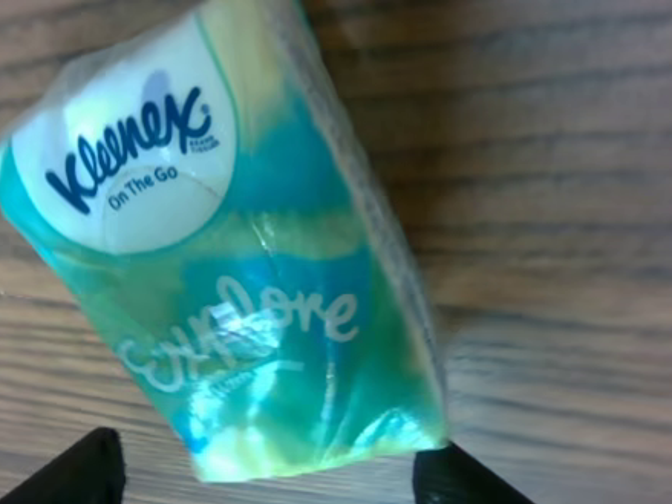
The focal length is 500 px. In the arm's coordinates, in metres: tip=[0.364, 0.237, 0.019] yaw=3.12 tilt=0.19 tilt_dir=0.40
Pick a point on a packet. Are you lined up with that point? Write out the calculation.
Packet: pixel (182, 181)
Going straight down, the gripper lands at: (271, 455)
Gap right in the image: about -0.011 m
Gap up in the image: about 0.055 m
Image right, in the arm's axes = (cos(yaw), sin(yaw)) = (cos(3.12), sin(3.12)) = (-1.000, 0.022)
Image up, in the arm's axes = (-sin(yaw), cos(yaw)) = (-0.022, -1.000)
Move = gap right * image right + gap up * image up = -0.011 * (-1.000, 0.022) + 0.055 * (-0.022, -1.000) = (0.010, -0.055) m
New position = tip + move = (0.364, 0.237) + (0.010, -0.055) = (0.374, 0.182) m
Distance to move = sqrt(0.010^2 + (-0.055)^2) = 0.056 m
Lined up (within 0.02 m)? 0.056 >= 0.02, so no
